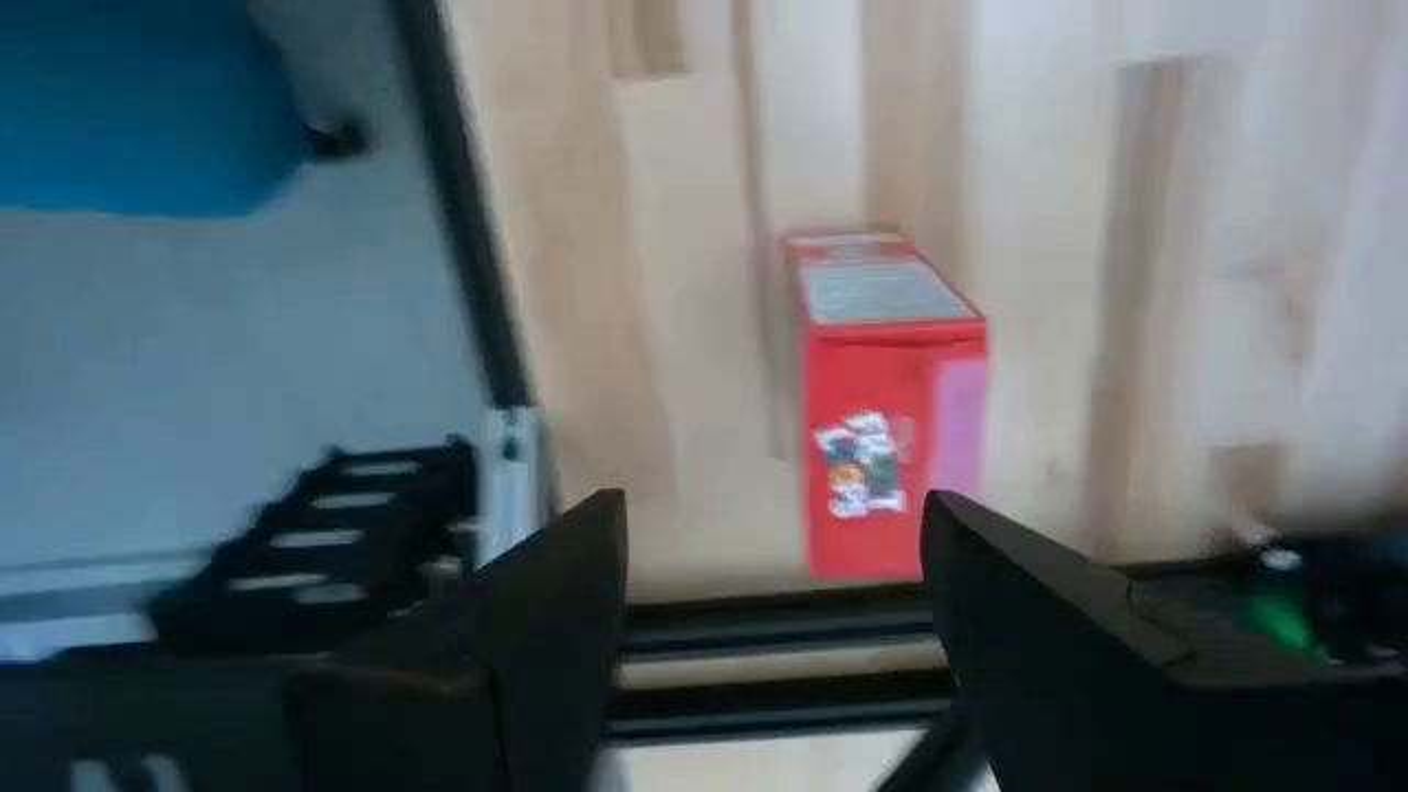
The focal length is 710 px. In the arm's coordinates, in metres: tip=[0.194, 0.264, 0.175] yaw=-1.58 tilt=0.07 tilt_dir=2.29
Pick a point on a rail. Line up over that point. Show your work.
Rail: at (489, 324)
Spot straight below the gripper: (762, 262)
Offset right in the image: about -0.110 m
Offset up in the image: about -0.025 m
Image right, in the arm's axes = (cos(yaw), sin(yaw)) = (cos(-1.58), sin(-1.58)) = (-0.009, -1.000)
Image up, in the arm's axes = (-sin(yaw), cos(yaw)) = (1.000, -0.009)
Move = offset right * image right + offset up * image up = -0.110 * (-0.009, -1.000) + (-0.025) * (1.000, -0.009) = (-0.024, 0.110) m
Target = tip + move = (0.194, 0.264) + (-0.024, 0.110) = (0.170, 0.374) m
Length of the move = sqrt((-0.024)^2 + 0.110^2) = 0.113 m
Lined up before the move (within 0.02 m)? 0.113 >= 0.02, so no
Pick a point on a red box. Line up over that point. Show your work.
Red box: at (885, 397)
Spot straight below the gripper: (762, 262)
Offset right in the image: about 0.028 m
Offset up in the image: about -0.005 m
Image right, in the arm's axes = (cos(yaw), sin(yaw)) = (cos(-1.58), sin(-1.58)) = (-0.009, -1.000)
Image up, in the arm's axes = (-sin(yaw), cos(yaw)) = (1.000, -0.009)
Move = offset right * image right + offset up * image up = 0.028 * (-0.009, -1.000) + (-0.005) * (1.000, -0.009) = (-0.005, -0.028) m
Target = tip + move = (0.194, 0.264) + (-0.005, -0.028) = (0.189, 0.236) m
Length of the move = sqrt((-0.005)^2 + (-0.028)^2) = 0.028 m
Lined up before the move (within 0.02 m)? 0.028 >= 0.02, so no
